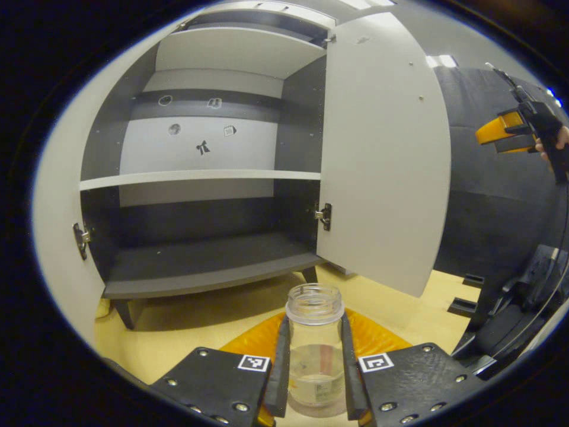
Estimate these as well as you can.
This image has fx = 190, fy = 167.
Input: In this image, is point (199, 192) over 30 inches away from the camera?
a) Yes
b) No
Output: b)
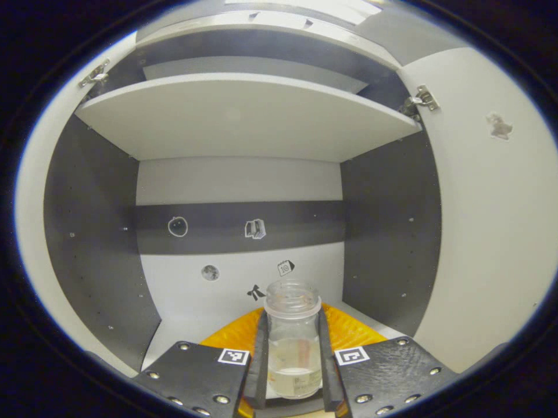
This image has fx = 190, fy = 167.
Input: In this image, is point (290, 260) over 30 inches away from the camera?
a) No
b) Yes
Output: a)
